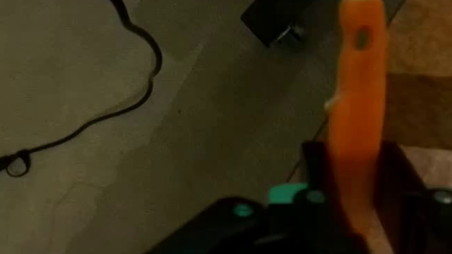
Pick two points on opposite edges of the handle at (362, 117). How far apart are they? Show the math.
Actual size ≈ 1.6 cm
Endpoints: (328, 114), (384, 119)
Size in pixels = √((384 − 328)² + (119 − 114)²) = 56 px
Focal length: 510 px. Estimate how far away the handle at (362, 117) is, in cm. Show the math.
Distance from the camera = focal length × actual size / size in pixels = 510 × 1.6 / 56 = 14.6 cm
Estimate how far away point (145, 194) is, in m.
1.087
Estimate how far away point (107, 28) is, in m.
1.082
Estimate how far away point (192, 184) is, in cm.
106.0
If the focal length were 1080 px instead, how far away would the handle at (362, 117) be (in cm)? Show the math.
Distance from the camera = focal length × actual size / size in pixels = 1080 × 1.6 / 56 = 30.9 cm
